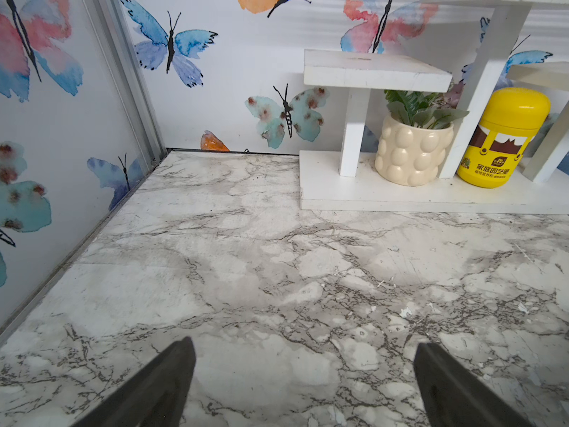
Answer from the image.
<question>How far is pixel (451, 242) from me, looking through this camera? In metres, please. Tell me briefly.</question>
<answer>0.281 meters from the camera.</answer>
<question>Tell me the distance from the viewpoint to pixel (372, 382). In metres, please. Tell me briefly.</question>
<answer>Depth: 0.176 meters.</answer>
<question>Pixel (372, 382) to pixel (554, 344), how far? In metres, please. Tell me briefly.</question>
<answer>About 0.170 meters apart.</answer>
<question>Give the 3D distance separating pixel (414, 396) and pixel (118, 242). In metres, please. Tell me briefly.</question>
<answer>Best guess: 0.328 meters.</answer>
